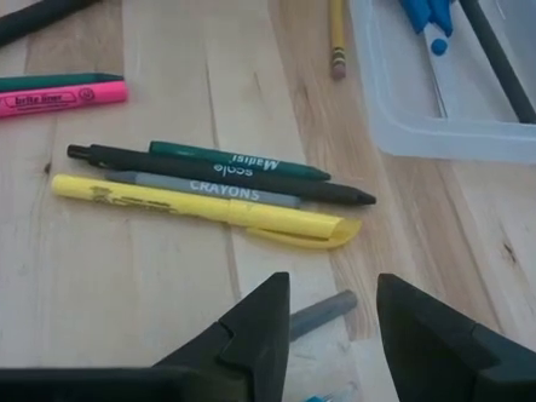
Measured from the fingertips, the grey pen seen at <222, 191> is 9 centimeters away.
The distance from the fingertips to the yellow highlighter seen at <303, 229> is 7 centimeters.
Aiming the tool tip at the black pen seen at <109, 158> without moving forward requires 10 centimeters left and 2 centimeters up.
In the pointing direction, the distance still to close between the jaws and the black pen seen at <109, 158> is 8 centimeters.
